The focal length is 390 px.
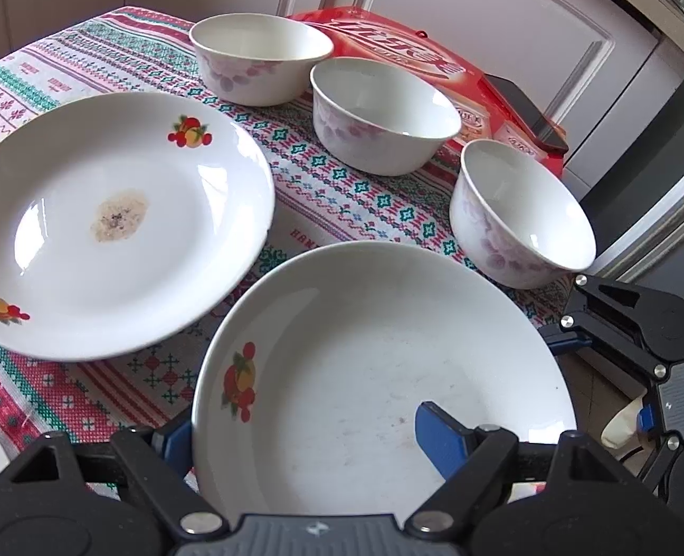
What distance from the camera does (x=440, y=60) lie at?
51.5 cm

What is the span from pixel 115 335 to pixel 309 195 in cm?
14.7

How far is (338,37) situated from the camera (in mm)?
445

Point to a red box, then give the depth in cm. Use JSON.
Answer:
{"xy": [406, 55], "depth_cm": 48.0}

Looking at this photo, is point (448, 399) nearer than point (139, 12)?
Yes

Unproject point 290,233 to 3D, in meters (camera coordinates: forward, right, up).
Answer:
(0.225, -0.030, 0.026)

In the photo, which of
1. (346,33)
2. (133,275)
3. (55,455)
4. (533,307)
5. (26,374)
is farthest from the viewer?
(346,33)

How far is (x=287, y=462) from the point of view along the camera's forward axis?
14.4cm

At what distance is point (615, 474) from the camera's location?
6.5 cm

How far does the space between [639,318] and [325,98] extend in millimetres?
223

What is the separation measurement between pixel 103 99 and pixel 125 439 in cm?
22.2

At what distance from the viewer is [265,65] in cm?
23.5

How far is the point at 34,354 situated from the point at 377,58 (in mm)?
474

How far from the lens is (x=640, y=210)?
0.599m

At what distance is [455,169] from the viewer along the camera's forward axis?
314 millimetres

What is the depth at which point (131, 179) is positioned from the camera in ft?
0.687

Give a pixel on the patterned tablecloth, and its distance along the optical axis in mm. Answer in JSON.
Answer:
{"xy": [31, 76], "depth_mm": 250}

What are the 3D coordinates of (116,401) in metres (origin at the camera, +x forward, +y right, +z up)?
(0.144, -0.098, -0.052)

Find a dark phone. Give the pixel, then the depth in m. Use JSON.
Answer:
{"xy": [528, 113], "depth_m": 0.490}

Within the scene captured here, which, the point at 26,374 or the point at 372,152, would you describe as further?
the point at 372,152

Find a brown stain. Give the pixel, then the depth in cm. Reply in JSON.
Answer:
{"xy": [111, 218], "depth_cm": 19.3}
